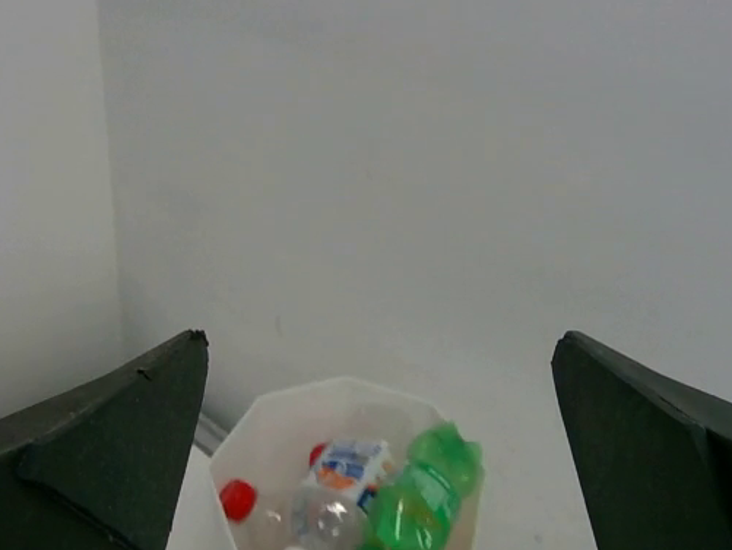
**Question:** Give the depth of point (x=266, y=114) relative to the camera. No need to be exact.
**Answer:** 66 cm

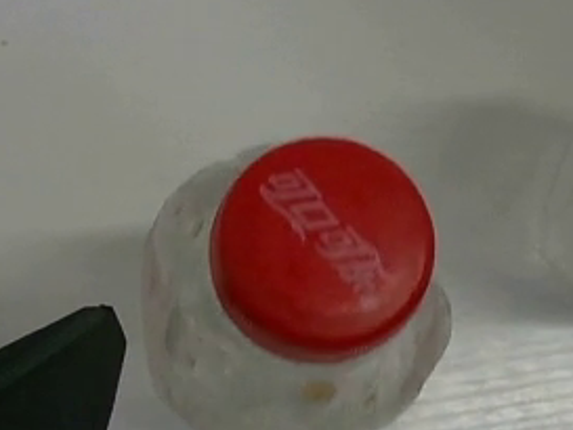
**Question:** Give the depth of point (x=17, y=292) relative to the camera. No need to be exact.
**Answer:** 26 cm

